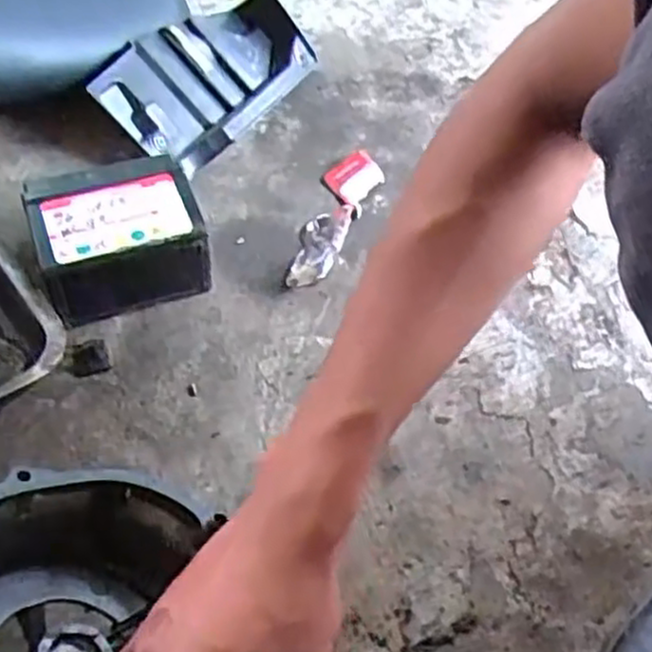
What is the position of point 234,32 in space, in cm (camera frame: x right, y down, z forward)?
(-8.5, -27.2, 69.7)

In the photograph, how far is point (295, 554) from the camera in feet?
1.05

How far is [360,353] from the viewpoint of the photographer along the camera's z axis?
0.34 metres

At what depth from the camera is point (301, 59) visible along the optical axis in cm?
71.0

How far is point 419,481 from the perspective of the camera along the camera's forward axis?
0.49 metres

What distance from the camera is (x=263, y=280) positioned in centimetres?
57.3

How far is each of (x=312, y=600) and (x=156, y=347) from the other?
257 millimetres

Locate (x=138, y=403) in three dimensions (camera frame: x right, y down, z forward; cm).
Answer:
(-12.4, 5.1, 50.4)

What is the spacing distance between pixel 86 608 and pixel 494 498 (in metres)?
0.25

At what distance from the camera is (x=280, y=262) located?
0.59 meters

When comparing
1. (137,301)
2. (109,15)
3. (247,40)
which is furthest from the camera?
(109,15)

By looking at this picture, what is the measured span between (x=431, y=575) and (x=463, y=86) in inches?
18.35

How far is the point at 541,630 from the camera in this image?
0.44 m

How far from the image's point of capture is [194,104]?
2.136ft

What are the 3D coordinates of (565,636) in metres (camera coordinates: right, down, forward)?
(0.137, 0.178, 0.439)

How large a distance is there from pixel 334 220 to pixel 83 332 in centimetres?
20.7

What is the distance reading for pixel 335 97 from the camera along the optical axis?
0.70 metres

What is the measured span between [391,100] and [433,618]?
0.46 meters

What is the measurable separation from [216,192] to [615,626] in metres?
0.42

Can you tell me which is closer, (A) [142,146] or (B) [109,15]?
(A) [142,146]

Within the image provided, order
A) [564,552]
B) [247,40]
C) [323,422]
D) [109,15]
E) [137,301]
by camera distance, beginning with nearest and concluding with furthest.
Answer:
1. [323,422]
2. [564,552]
3. [137,301]
4. [247,40]
5. [109,15]

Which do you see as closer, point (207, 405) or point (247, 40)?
point (207, 405)
